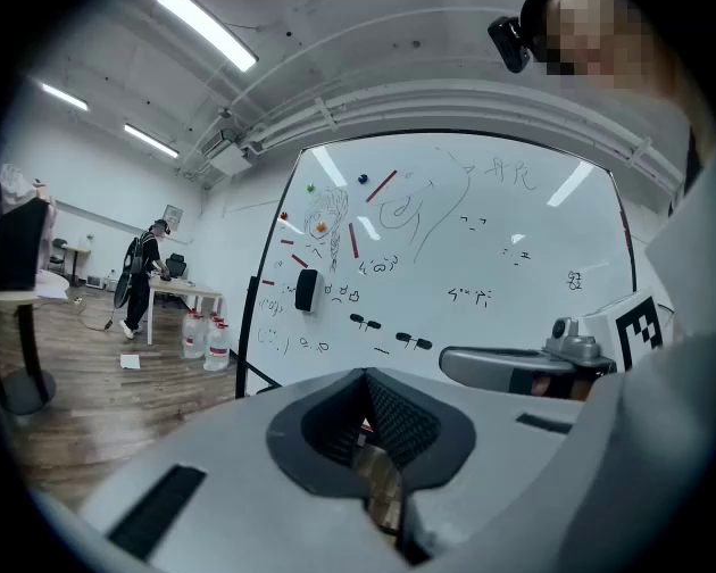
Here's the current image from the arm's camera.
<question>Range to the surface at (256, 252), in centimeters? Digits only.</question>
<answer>196.4</answer>
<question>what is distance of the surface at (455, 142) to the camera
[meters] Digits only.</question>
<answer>0.376</answer>
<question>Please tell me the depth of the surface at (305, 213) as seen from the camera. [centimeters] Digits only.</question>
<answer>53.0</answer>
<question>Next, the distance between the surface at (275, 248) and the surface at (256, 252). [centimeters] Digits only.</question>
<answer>174.8</answer>
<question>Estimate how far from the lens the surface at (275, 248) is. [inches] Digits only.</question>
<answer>21.9</answer>
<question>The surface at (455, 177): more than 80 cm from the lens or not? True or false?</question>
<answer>false</answer>
